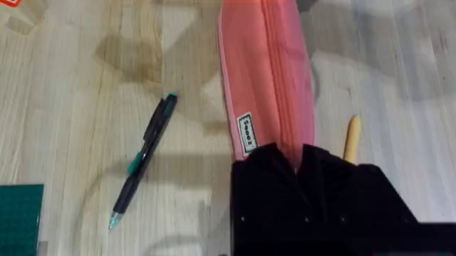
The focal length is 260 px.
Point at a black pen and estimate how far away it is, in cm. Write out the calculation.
Position in the image: (142, 160)
Edge pixels: (108, 228), (172, 93)
Span in the image = sqrt((172 - 108)^2 + (228 - 93)^2) = 149 px
Physical span: about 14.7 cm
Depth = focal length * physical span / span in the image = 260 * 14.7 / 149 = 25.7 cm
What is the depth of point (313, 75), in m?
0.296
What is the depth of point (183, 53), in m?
0.292
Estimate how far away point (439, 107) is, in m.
0.297
